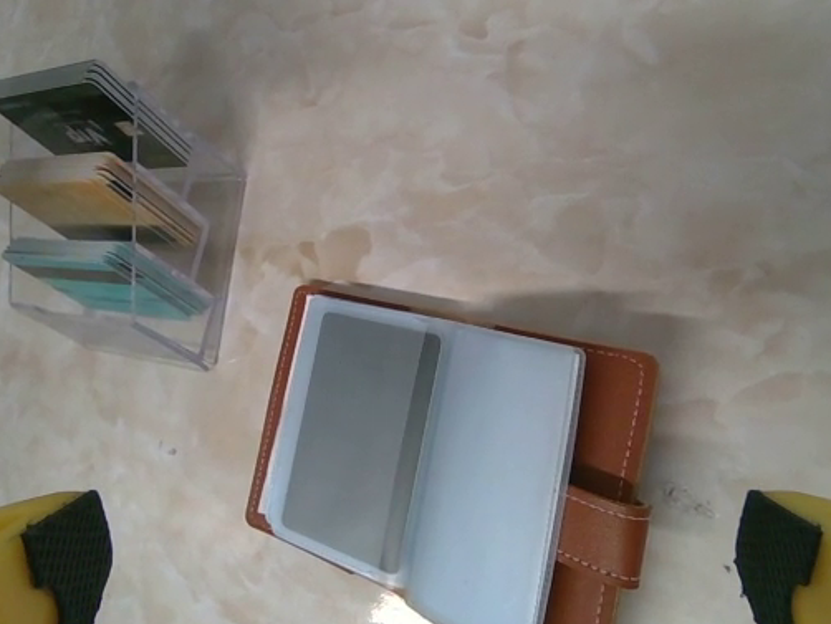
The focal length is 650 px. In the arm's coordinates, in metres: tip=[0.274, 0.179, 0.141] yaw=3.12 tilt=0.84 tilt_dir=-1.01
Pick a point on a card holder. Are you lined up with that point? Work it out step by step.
Card holder: pixel (611, 421)
Spot straight below the gripper: (628, 472)
Offset right in the picture ≈ -0.003 m
Offset up in the picture ≈ 0.014 m
Picture right, in the arm's axes = (cos(yaw), sin(yaw)) = (cos(3.12), sin(3.12)) = (-1.000, 0.022)
Picture up, in the arm's axes = (-sin(yaw), cos(yaw)) = (-0.022, -1.000)
Move = offset right × picture right + offset up × picture up = -0.003 × (-1.000, 0.022) + 0.014 × (-0.022, -1.000) = (0.003, -0.014) m
New position = tip + move = (0.274, 0.179) + (0.003, -0.014) = (0.277, 0.165) m
Length of the move = √(0.003² + (-0.014)²) = 0.014 m
Lined up (within 0.02 m)? 0.014 < 0.02, so yes
